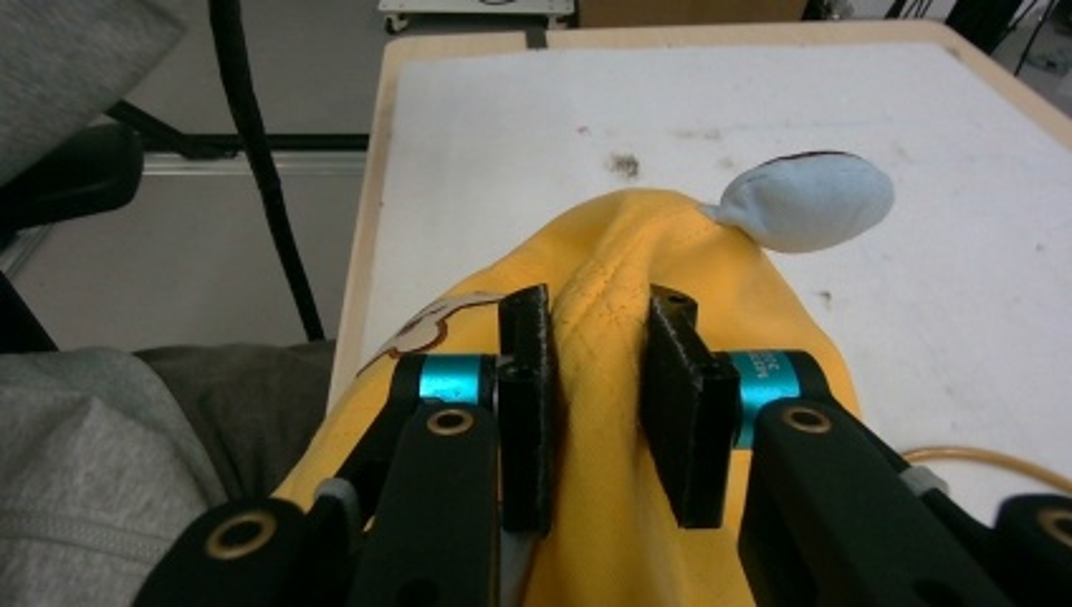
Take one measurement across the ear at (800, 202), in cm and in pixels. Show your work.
Real size ~ 1.7 cm
Edges: (800, 155), (800, 251)
Size in the image = 251 - 155 = 96 px
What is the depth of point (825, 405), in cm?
7.0
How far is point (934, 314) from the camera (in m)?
0.306
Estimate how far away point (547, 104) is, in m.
0.443
